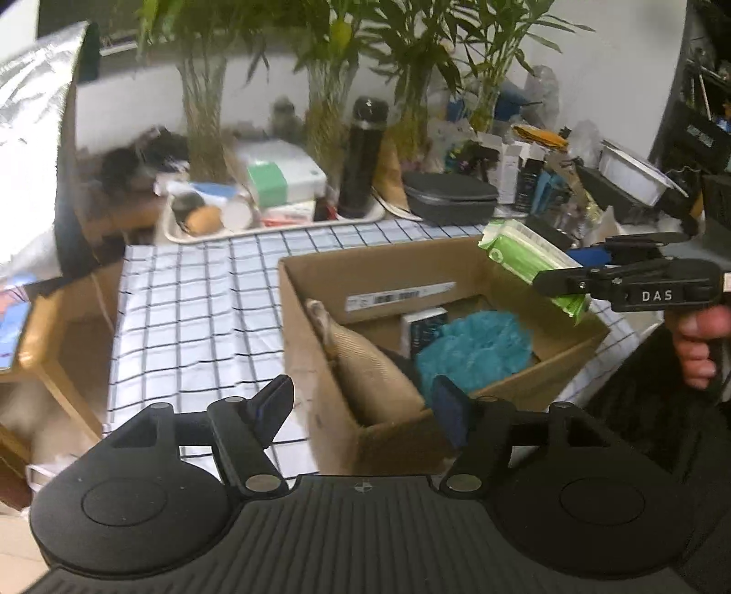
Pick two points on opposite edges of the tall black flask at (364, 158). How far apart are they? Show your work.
Actual span ≈ 5.9 cm
Endpoints: (345, 155), (377, 161)
Span in the image = √((377 − 345)² + (161 − 155)²) = 33 px
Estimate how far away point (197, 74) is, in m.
0.47
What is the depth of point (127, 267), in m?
0.46
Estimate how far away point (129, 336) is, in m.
0.37
